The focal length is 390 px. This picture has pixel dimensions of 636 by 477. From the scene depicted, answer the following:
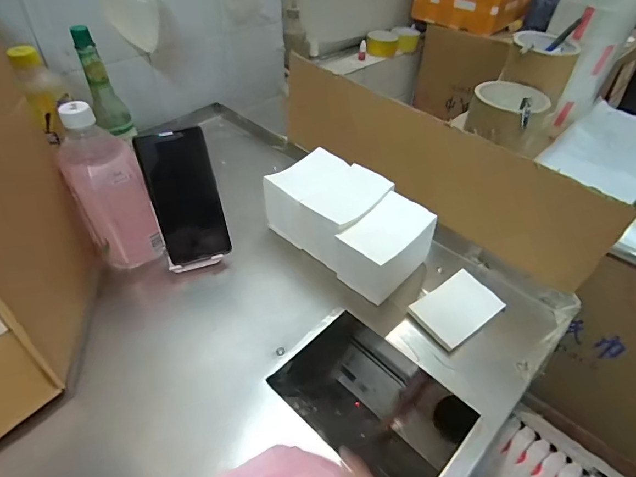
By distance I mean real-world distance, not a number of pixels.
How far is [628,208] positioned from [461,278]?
7.39 inches

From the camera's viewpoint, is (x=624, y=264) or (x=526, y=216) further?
(x=624, y=264)

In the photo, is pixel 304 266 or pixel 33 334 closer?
pixel 33 334

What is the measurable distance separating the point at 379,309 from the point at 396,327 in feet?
0.106

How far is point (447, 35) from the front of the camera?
112.9cm

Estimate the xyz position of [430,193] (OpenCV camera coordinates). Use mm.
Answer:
(143, -57, 503)

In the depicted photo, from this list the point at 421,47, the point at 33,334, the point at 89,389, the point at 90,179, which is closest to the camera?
the point at 33,334

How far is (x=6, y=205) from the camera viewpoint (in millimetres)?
330

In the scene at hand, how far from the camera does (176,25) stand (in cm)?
67.7

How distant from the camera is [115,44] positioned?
2.051 ft

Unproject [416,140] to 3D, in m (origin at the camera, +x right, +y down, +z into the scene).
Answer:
(0.121, -0.121, 0.488)

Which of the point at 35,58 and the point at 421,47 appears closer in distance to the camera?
the point at 35,58

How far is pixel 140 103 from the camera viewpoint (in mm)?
695

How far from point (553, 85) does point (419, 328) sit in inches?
17.39

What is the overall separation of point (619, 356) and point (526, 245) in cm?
27.3

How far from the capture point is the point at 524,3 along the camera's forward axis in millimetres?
1100

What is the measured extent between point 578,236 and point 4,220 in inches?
21.19

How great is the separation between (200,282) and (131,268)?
0.093 m

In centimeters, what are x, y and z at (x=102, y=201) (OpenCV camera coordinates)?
(-23.9, -4.1, 43.7)

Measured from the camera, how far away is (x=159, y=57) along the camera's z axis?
0.683 metres

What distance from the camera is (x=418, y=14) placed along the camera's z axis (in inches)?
45.45

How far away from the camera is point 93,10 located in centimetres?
58.0

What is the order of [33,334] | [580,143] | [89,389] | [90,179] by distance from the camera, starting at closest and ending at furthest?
[33,334], [90,179], [89,389], [580,143]
